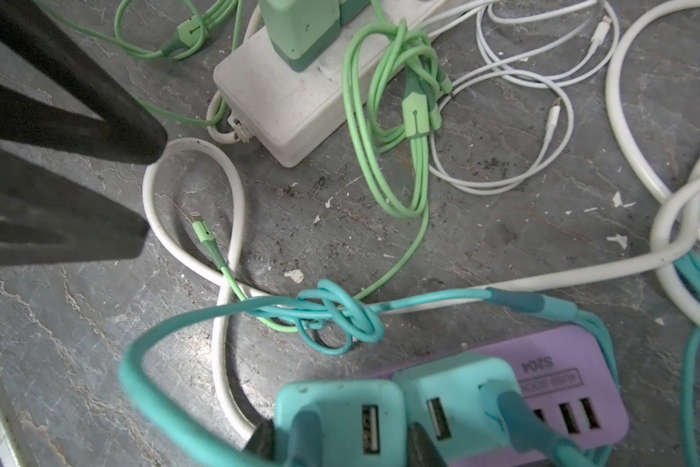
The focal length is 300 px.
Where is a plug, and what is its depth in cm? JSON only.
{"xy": [357, 408], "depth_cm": 8.9}
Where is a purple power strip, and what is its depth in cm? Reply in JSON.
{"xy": [558, 362], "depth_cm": 13.9}
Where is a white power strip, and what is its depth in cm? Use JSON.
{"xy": [286, 103], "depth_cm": 18.8}
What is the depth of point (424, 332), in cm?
17.8
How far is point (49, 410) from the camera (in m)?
0.192
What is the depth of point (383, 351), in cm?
17.8
